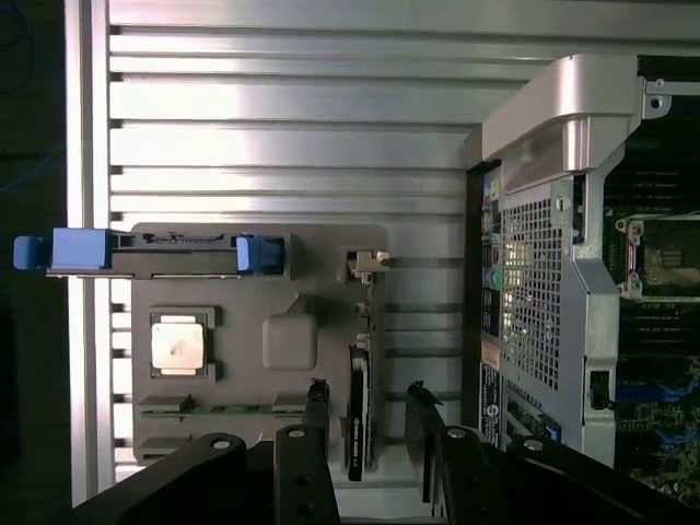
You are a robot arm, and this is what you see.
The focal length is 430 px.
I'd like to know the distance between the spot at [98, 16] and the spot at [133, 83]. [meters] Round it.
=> Approximately 0.06 m.
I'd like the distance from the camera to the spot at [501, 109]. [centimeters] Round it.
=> Approximately 29 cm.
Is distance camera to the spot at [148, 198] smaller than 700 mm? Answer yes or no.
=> Yes.
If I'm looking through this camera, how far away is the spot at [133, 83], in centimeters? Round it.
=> Approximately 37 cm.
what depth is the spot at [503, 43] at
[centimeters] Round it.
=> Approximately 37 cm.
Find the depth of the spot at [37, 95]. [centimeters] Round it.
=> Approximately 117 cm.
